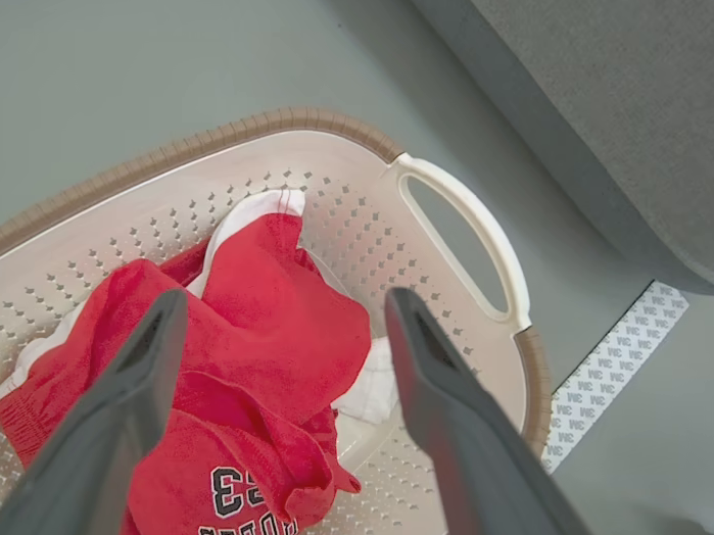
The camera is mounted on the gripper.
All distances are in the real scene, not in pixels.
**For the log: distance between the point at [70, 377] and the point at [623, 302]?**
48.3 centimetres.

**What's the distance from my viewpoint to the point at [699, 374]?**
50.8 centimetres.

**Depth to the point at [522, 168], please.**
50.8 centimetres.

**Can you tell how far the point at [215, 452] is from the camera?**
26.7 centimetres.

**Is the point at [38, 298] at a shallower depth than the point at [589, 300]? (yes/no)**
Yes.

**Tell me which of the point at [70, 377] and the point at [623, 302] is more distant from the lens.**
The point at [623, 302].

